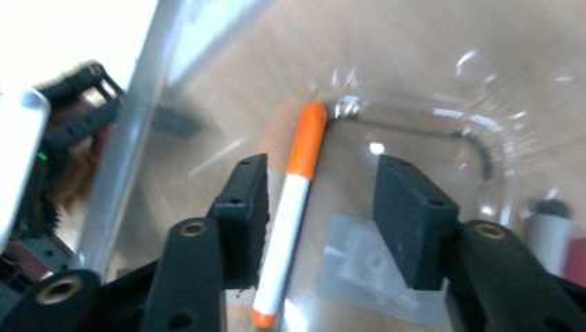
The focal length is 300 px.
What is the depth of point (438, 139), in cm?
18.4
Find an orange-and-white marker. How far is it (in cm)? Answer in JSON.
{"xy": [290, 213], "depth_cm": 17.6}
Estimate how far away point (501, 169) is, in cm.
17.4
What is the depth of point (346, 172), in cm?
19.1
